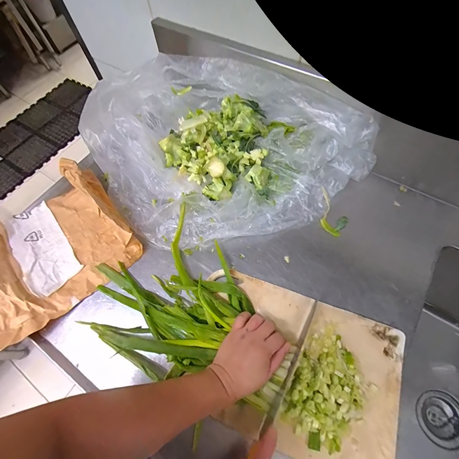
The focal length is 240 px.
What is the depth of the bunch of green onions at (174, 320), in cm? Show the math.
Endpoints: (99, 337), (220, 246)
Actual size ≈ 26.6 cm
Apparent size = √((220 - 99)² + (337 - 246)²) = 151 px
Distance from the camera = focal length × actual size / apparent size = 240 × 26.6 / 151 = 42.3 cm
